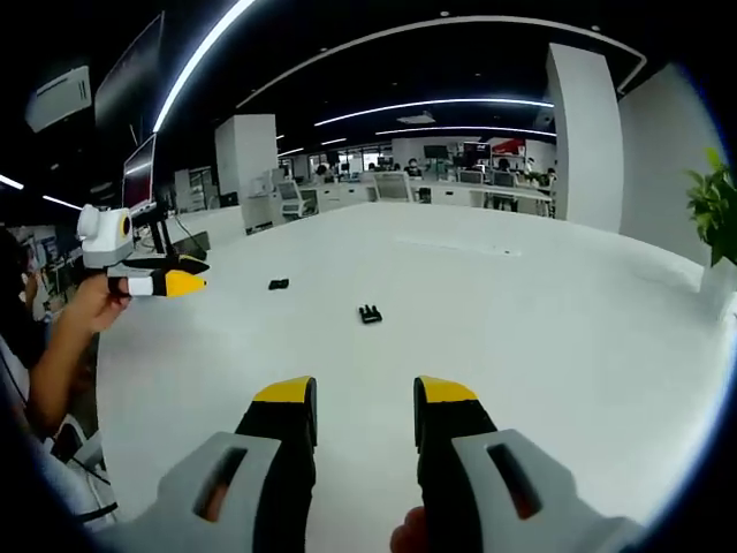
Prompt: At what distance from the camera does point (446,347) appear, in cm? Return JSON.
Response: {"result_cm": 20.7}

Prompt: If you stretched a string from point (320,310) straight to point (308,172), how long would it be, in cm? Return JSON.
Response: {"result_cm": 594.1}

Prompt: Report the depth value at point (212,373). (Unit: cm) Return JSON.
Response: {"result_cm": 18.4}

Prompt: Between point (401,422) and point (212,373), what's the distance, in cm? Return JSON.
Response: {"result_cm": 17.6}

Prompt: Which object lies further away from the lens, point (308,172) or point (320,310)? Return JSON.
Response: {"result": "point (308,172)"}

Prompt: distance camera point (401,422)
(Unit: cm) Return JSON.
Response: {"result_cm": 14.3}

